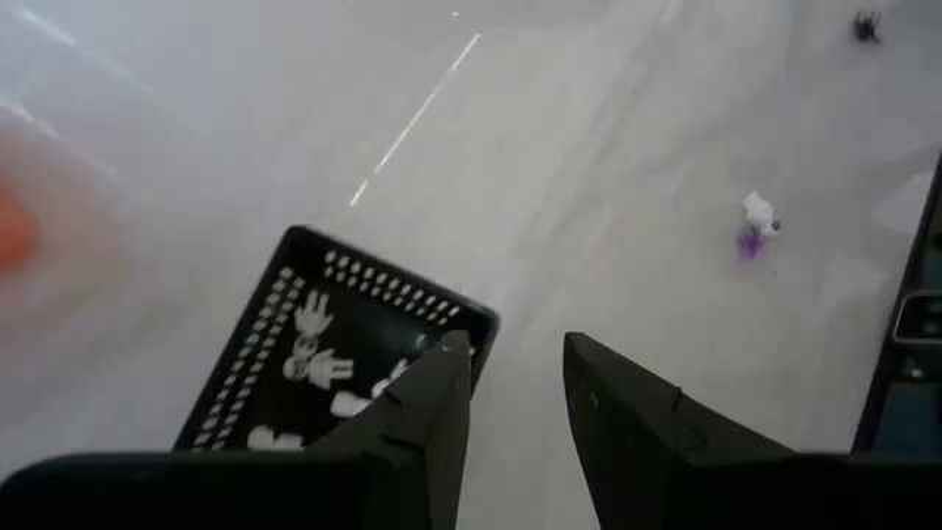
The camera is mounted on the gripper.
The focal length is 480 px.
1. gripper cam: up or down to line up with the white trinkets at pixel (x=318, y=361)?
Down
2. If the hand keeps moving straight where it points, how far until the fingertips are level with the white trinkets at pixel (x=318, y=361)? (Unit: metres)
0.127 metres
